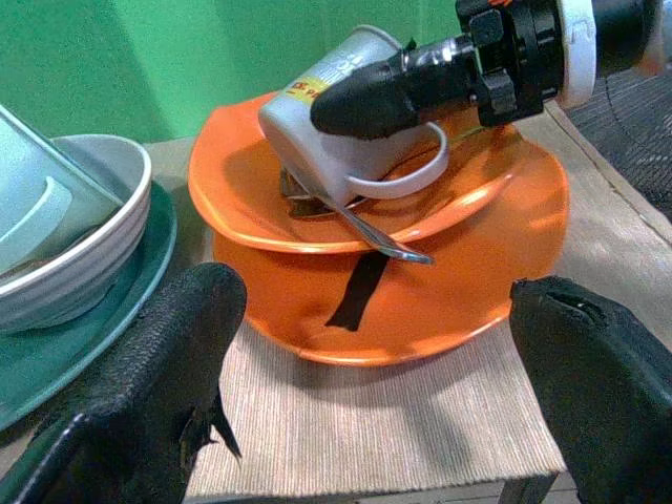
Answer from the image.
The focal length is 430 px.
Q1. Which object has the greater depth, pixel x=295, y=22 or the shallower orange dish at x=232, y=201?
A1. pixel x=295, y=22

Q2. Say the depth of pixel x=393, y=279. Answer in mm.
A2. roughly 228 millimeters

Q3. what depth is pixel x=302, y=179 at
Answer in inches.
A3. roughly 9.5 inches

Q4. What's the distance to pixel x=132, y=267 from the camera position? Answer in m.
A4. roughly 0.239 meters

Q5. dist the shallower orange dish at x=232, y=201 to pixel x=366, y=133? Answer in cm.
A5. roughly 8.0 centimeters

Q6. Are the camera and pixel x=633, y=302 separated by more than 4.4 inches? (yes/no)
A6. yes

